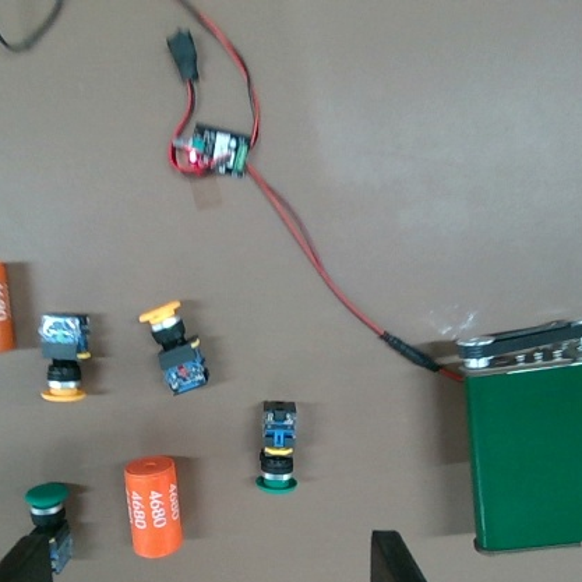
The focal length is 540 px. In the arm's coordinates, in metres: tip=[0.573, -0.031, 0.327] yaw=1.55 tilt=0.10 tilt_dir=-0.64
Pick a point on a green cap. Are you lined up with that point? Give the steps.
Green cap: at (43, 496)
Going straight down, the gripper lands at: (259, 346)
Gap right in the image ~ -0.201 m
Gap up in the image ~ -0.135 m
Image right, in the arm's axes = (cos(yaw), sin(yaw)) = (cos(1.55), sin(1.55)) = (0.021, 1.000)
Image up, in the arm's axes = (-sin(yaw), cos(yaw)) = (-1.000, 0.021)
Move = gap right * image right + gap up * image up = -0.201 * (0.021, 1.000) + (-0.135) * (-1.000, 0.021) = (0.131, -0.204) m
Target = tip + move = (0.573, -0.031) + (0.131, -0.204) = (0.704, -0.235) m
Length of the move = sqrt(0.131**2 + (-0.204)**2) = 0.242 m
Lined up (within 0.02 m)? 0.242 >= 0.02, so no
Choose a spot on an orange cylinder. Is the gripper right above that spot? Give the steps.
Orange cylinder: at (152, 491)
Going straight down, the gripper lands at: (259, 346)
Gap right in the image ~ -0.093 m
Gap up in the image ~ -0.122 m
Image right, in the arm's axes = (cos(yaw), sin(yaw)) = (cos(1.55), sin(1.55)) = (0.021, 1.000)
Image up, in the arm's axes = (-sin(yaw), cos(yaw)) = (-1.000, 0.021)
Move = gap right * image right + gap up * image up = -0.093 * (0.021, 1.000) + (-0.122) * (-1.000, 0.021) = (0.120, -0.096) m
Target = tip + move = (0.573, -0.031) + (0.120, -0.096) = (0.693, -0.127) m
Length of the move = sqrt(0.120**2 + (-0.096)**2) = 0.154 m
Lined up (within 0.02 m)? 0.154 >= 0.02, so no
